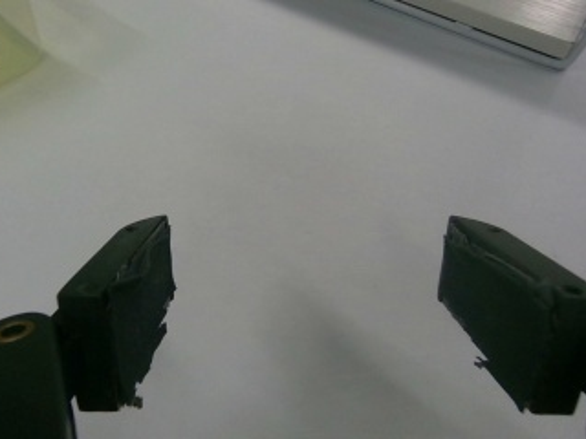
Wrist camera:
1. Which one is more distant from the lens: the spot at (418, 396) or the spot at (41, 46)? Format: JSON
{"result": "spot at (41, 46)"}
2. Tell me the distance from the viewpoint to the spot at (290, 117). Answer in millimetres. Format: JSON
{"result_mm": 200}
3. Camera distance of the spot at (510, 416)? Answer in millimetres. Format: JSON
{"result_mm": 136}
